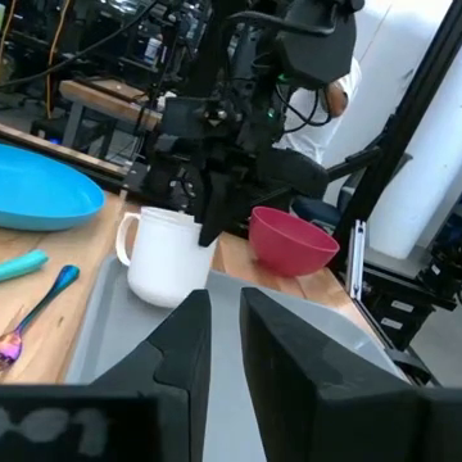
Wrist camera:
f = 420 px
Are the gripper fingertips closer than 5 inches to the mug near <170, 258>?
no

